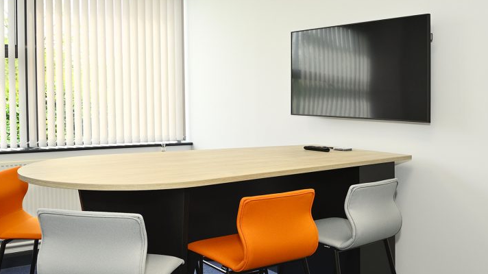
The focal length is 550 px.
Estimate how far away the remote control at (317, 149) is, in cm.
350.4
